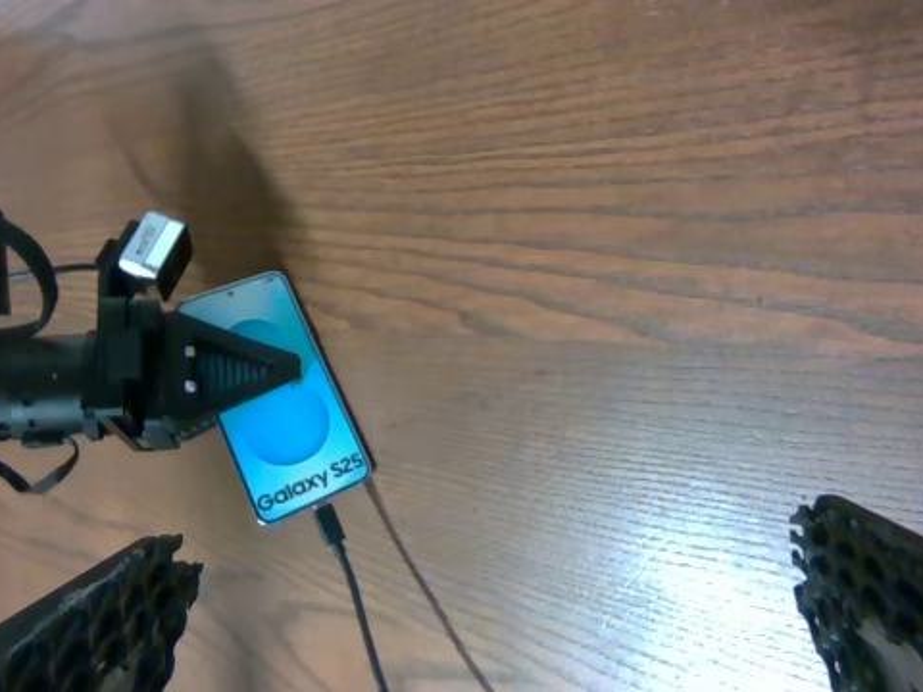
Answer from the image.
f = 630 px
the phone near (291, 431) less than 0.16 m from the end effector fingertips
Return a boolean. false
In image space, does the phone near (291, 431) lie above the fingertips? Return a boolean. true
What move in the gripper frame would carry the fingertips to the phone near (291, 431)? left by 0.106 m / down by 0.130 m / forward by 0.241 m
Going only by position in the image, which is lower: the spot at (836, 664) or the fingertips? the spot at (836, 664)
